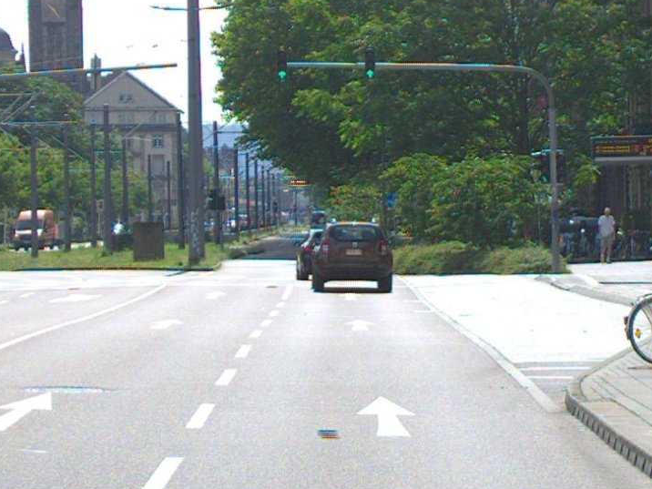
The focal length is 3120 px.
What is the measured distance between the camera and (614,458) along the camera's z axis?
20.9m

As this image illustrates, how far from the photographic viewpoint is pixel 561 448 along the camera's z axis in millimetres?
22039

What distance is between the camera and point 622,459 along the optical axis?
69.4 ft

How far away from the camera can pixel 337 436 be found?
23.0 metres

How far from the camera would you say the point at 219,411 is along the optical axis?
25.7 meters

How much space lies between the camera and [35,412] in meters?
25.0

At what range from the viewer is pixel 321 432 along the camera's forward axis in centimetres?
2354
